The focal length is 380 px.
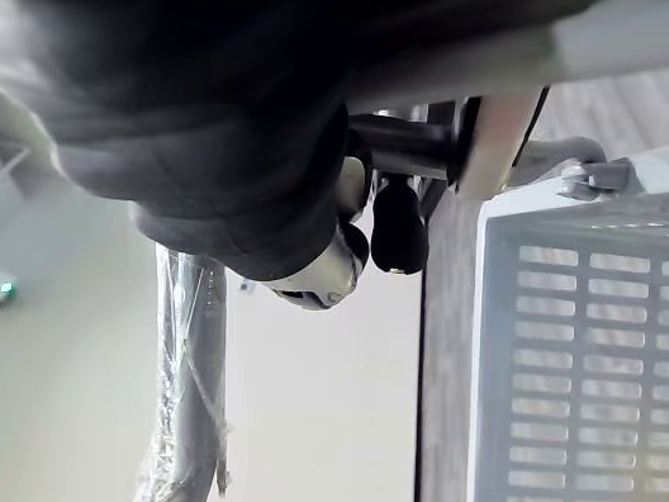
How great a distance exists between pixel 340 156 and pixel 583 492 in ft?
0.95

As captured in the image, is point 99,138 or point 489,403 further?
point 489,403

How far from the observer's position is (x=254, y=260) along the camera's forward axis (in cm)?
8.0

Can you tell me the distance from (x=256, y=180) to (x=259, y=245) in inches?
0.70

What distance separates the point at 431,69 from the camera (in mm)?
66

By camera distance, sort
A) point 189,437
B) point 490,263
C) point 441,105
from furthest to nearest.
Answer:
point 490,263 > point 441,105 > point 189,437

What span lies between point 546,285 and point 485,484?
13.1cm

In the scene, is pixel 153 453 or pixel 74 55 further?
pixel 153 453

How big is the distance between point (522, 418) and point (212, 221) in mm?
249

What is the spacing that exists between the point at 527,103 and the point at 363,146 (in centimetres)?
4.4

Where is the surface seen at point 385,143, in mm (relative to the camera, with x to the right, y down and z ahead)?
(15, -32, 116)

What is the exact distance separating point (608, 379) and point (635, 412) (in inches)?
1.03

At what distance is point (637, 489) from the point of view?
0.24 m

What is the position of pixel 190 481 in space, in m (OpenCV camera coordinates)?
(-0.036, 0.058, 0.096)

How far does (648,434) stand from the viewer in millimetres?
233

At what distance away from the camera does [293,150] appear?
62 millimetres

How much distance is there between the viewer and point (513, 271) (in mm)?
233

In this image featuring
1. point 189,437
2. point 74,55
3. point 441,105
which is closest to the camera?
point 74,55

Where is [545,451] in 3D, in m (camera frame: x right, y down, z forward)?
(0.136, 0.129, 0.242)

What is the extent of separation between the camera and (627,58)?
62 mm

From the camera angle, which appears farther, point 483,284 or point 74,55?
point 483,284

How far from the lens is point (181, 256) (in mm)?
90

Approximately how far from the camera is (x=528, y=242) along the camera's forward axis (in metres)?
0.23
